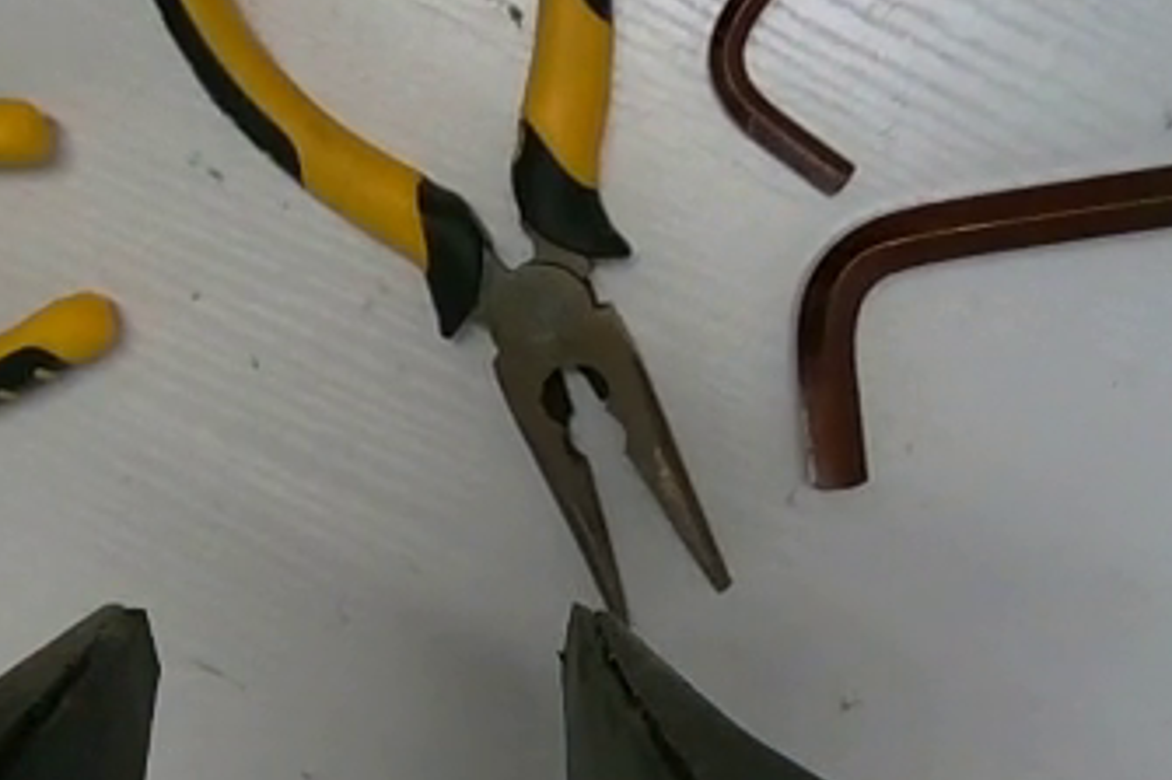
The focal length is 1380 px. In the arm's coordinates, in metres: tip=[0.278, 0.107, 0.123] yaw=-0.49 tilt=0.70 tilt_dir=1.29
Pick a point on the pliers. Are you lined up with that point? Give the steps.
Pliers: pixel (540, 309)
Where the gripper would land if lowered vertically: (485, 458)
Error right in the picture ≈ 0.011 m
Error up in the picture ≈ 0.028 m
Picture right, in the arm's axes = (cos(yaw), sin(yaw)) = (cos(-0.49), sin(-0.49)) = (0.882, -0.471)
Picture up, in the arm's axes = (-sin(yaw), cos(yaw)) = (0.471, 0.882)
Move = error right × picture right + error up × picture up = 0.011 × (0.882, -0.471) + 0.028 × (0.471, 0.882) = (0.023, 0.020) m
Goal = tip + move = (0.278, 0.107) + (0.023, 0.020) = (0.301, 0.127) m
Distance to move = √(0.023² + 0.020²) = 0.030 m
Lined up (within 0.02 m)? 0.030 ≥ 0.02, so no
